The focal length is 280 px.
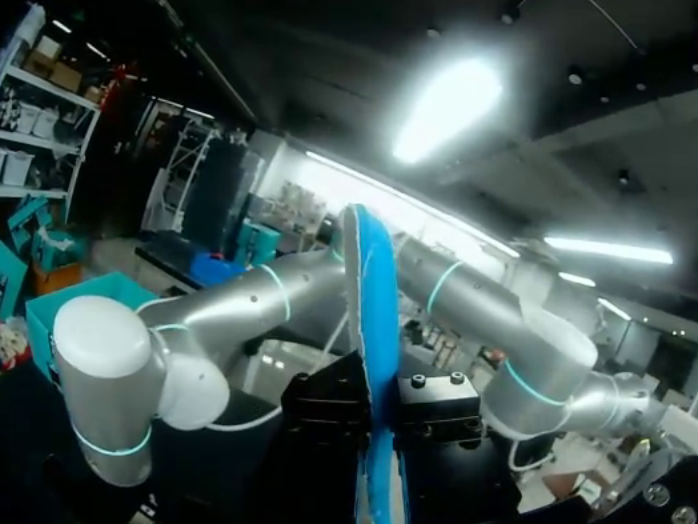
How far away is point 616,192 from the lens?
7.371 ft

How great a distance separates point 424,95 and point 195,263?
2971mm

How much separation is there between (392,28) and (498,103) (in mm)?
1337

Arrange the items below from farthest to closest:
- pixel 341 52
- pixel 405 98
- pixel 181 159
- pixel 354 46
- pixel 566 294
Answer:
pixel 566 294, pixel 181 159, pixel 405 98, pixel 341 52, pixel 354 46

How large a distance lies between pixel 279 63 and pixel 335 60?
1008 millimetres

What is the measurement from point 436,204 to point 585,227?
3109 mm

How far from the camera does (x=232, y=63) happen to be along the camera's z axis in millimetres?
3332

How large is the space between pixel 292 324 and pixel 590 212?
4.312 metres

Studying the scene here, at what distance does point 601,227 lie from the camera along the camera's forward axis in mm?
3139

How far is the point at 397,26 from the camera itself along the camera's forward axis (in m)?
1.898

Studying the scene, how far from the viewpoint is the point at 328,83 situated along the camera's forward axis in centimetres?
340.3

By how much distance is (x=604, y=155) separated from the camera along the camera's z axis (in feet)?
6.285

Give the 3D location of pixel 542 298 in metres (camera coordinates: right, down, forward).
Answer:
(4.363, 0.881, 5.281)

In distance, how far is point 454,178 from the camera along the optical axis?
4.416 m

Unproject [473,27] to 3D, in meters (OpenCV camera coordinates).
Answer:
(0.958, -1.920, 1.532)

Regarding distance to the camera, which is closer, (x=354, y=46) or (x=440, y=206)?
(x=354, y=46)

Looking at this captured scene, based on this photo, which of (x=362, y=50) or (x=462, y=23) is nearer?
(x=462, y=23)

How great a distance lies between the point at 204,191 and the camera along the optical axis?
169.2 cm

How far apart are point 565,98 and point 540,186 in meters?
1.863

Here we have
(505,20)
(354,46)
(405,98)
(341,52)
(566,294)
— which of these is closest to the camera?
(505,20)

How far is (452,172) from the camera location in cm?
434.3

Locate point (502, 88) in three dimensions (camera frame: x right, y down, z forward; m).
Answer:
(1.451, -1.681, 2.048)
